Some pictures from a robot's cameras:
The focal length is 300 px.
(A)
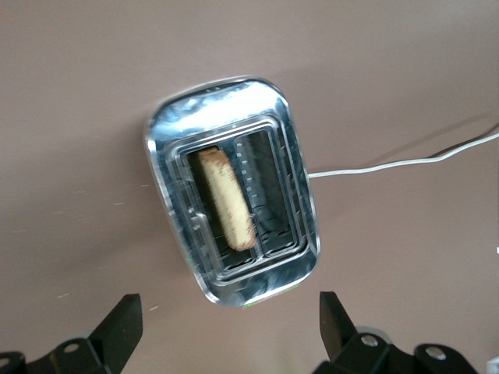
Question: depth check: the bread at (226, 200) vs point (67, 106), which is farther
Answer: Point (67, 106)

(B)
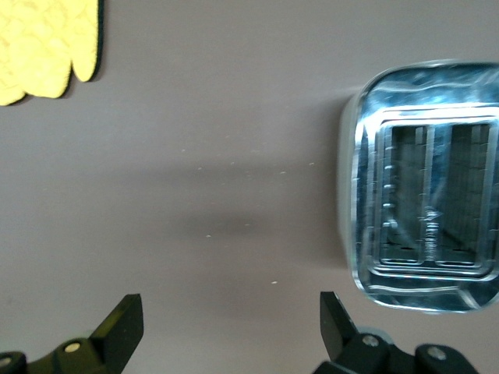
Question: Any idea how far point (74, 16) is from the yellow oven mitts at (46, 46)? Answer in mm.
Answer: 73 mm

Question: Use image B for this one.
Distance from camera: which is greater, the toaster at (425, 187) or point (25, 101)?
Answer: Point (25, 101)

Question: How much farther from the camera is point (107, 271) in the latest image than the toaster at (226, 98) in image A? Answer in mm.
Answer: 299 mm

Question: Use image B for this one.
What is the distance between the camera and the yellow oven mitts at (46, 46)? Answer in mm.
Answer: 517 mm

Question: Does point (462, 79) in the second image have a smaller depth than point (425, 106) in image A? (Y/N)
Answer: Y

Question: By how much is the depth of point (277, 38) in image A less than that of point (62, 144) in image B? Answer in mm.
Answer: 98 mm

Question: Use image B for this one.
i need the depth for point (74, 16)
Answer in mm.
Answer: 502 mm

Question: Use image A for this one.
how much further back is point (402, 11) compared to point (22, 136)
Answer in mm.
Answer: 90 mm

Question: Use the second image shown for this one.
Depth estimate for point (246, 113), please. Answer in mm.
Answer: 488 mm

